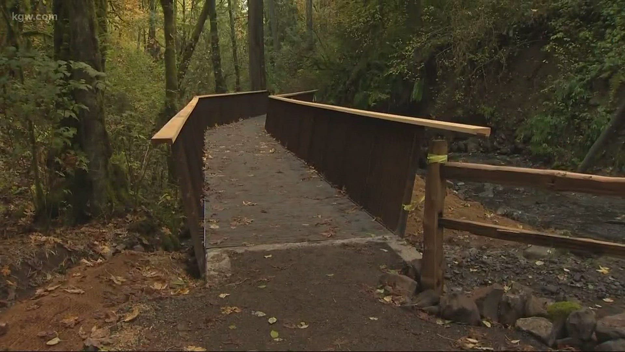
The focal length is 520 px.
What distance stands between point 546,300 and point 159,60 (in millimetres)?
21575

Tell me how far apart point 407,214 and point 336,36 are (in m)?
20.9

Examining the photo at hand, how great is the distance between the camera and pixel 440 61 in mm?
18141

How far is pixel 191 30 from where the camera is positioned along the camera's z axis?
1101 inches

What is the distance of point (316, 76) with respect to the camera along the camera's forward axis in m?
27.1

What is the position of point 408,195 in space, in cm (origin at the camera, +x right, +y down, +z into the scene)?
(103, 20, 552)

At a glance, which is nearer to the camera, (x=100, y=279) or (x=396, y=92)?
(x=100, y=279)

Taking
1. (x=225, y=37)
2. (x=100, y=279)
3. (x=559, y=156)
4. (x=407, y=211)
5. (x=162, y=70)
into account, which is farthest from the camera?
(x=225, y=37)

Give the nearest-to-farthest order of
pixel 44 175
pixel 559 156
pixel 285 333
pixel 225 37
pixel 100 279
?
pixel 285 333
pixel 100 279
pixel 44 175
pixel 559 156
pixel 225 37

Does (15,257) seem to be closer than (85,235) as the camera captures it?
Yes

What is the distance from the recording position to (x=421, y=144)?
536cm

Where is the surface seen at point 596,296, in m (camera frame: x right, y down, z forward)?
(3.39, 1.44, 6.18)

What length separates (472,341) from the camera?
346cm

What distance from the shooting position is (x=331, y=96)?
2577cm

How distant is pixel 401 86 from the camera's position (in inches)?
795

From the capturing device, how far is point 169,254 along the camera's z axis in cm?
640

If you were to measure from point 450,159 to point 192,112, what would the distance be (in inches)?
318

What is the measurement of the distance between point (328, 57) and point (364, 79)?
4531 mm

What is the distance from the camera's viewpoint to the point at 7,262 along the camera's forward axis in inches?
201

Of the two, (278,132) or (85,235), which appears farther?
(278,132)

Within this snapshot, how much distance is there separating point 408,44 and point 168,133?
1600 centimetres

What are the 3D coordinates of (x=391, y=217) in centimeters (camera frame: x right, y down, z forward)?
(90, 47, 592)

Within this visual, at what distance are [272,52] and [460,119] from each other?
23.8 metres
